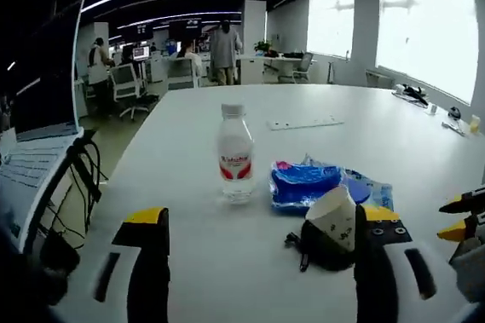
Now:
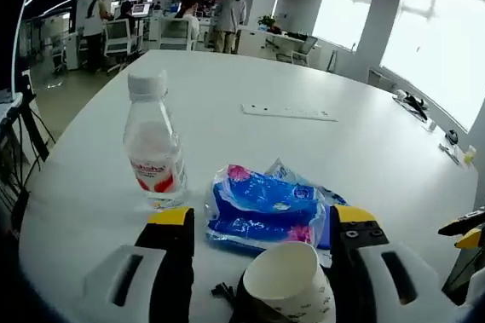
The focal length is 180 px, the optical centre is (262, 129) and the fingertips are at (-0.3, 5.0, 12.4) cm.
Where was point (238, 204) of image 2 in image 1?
[289, 180]
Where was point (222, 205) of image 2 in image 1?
[279, 184]
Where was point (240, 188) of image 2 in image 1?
[288, 172]
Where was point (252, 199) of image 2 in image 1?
[297, 177]
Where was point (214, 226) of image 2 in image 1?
[276, 199]
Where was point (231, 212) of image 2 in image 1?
[286, 187]
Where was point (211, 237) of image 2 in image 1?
[275, 206]
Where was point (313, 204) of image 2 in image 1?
[337, 172]
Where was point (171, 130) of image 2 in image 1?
[249, 134]
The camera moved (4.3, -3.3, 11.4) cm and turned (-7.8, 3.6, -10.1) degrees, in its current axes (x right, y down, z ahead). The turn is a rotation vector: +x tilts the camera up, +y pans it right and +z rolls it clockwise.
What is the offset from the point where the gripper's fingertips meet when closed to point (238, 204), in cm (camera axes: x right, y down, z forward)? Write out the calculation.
Match in image 1: (289, 180)
Lens distortion: small
Without the rotation = (289, 180) rotated by (7.8, -3.6, 10.1) degrees = (270, 157)
Parallax in y = 157 - 204 = -47 px
Pixels from centre = 157 - 129 = 28 px
Depth = (focal length * move down - pixels from centre * move ahead) / parallax = (180 * (-3.3) - 28 * 11.4) / (-47) = (-594 - 319.2) / (-47) = -913.2 / (-47) = 19.4 cm
Right of the camera: about -2.8 cm
Down from the camera: about 8.7 cm
Offset = (right, down, depth) - fingertips = (-2.8, 8.7, 19.4) - (-0.3, 5.0, 12.4) = (-2.5, 3.7, 7.0) cm
Between the fingers? no
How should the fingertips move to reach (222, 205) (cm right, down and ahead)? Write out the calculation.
Match in image 1: (279, 184)
Lens distortion: too large to triangulate
Depth: about 18.7 cm
Right of the camera: about -4.5 cm
Down from the camera: about 8.6 cm
Offset = (right, down, depth) - fingertips = (-4.5, 8.6, 18.7) - (-0.3, 5.0, 12.4) = (-4.2, 3.6, 6.3) cm
Between the fingers? no
